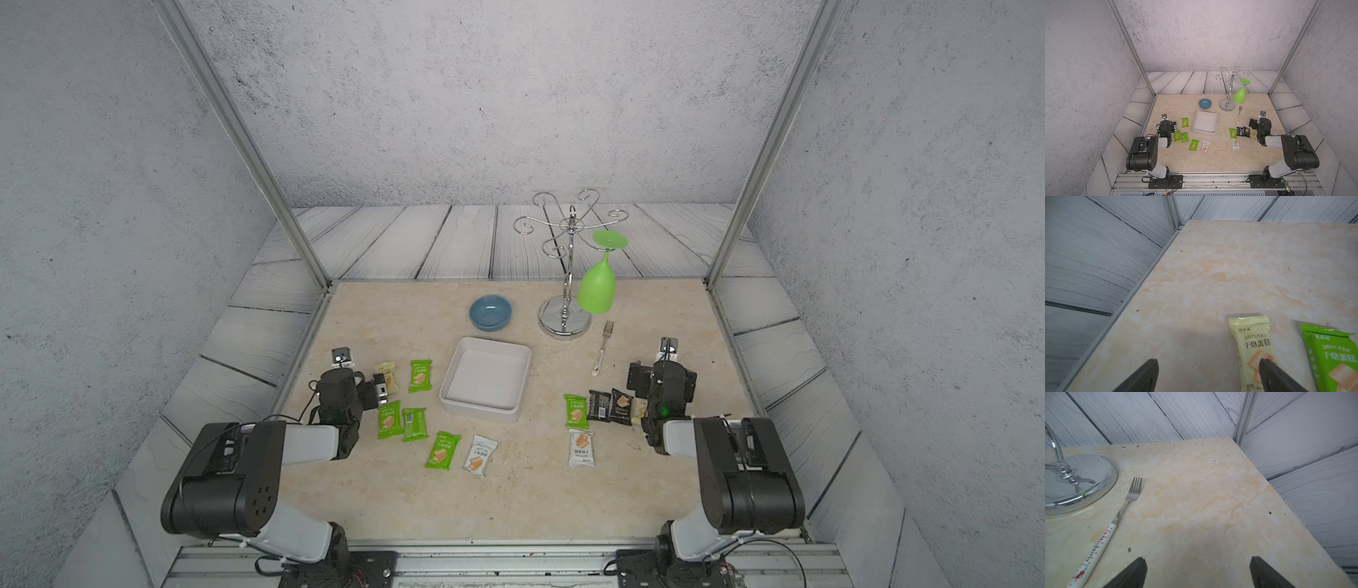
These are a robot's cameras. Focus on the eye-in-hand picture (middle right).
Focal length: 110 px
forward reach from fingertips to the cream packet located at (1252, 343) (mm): 34
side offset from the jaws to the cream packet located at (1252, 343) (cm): 6 right
